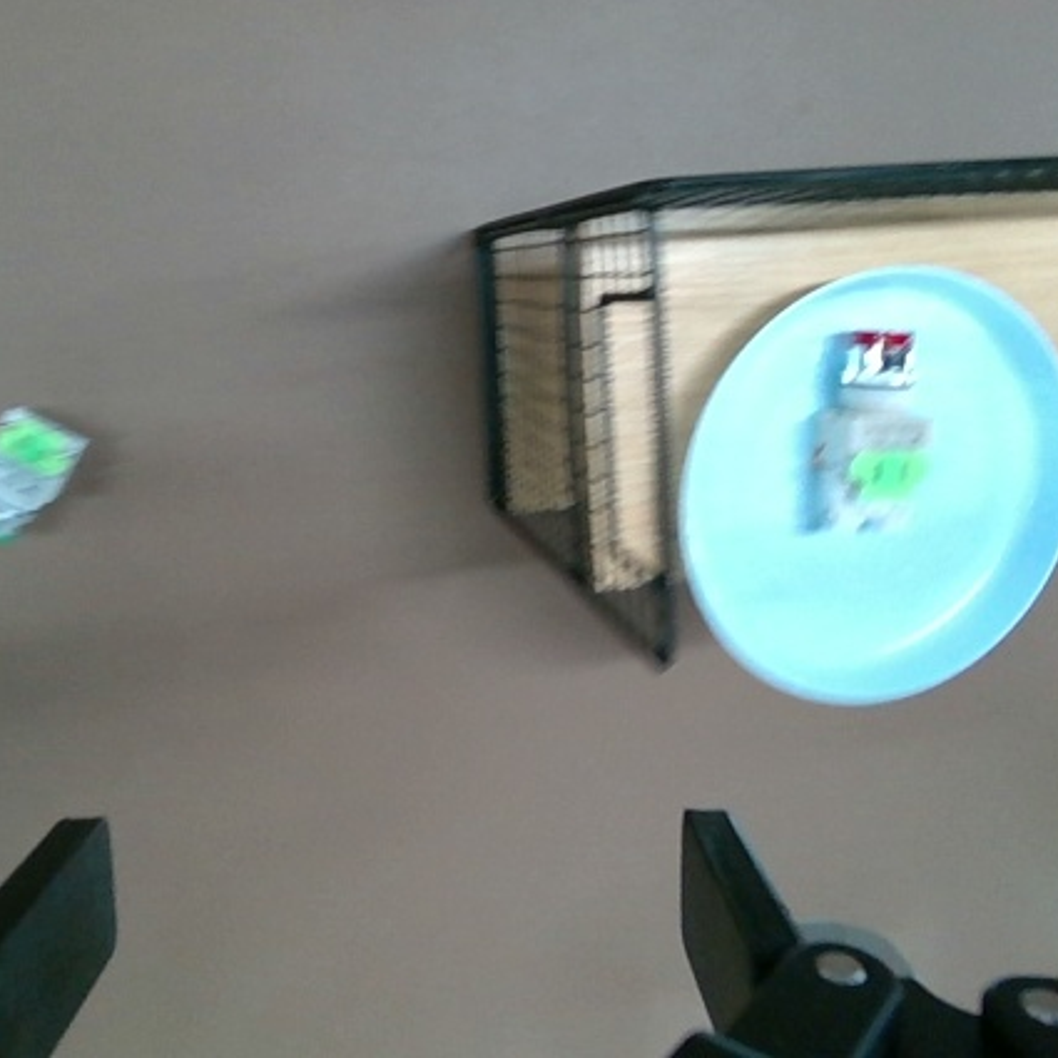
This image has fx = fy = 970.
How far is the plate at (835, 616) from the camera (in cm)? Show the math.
True size ≈ 18.4 cm
Edge pixels: (755, 673), (1006, 296)
Apparent size = √((1006 − 755)² + (673 − 296)²) = 453 px
Distance = focal length × true size / apparent size = 970 × 18.4 / 453 = 39.4 cm
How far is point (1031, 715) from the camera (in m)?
0.668
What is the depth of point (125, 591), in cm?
52.6
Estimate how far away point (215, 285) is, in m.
0.503
